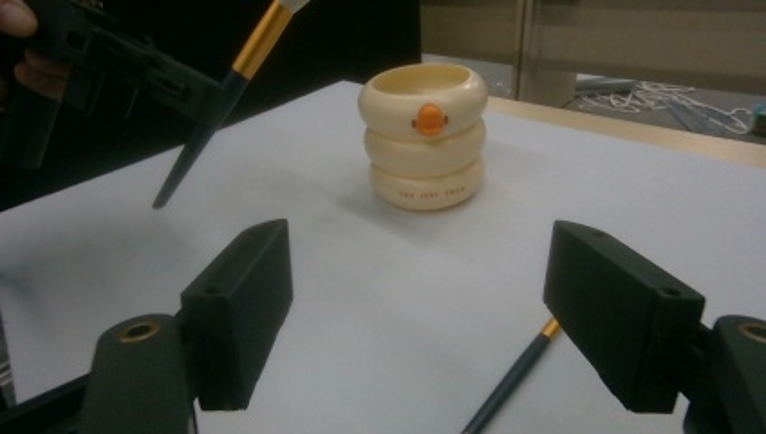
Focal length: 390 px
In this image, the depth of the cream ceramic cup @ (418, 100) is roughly 0.28 meters.
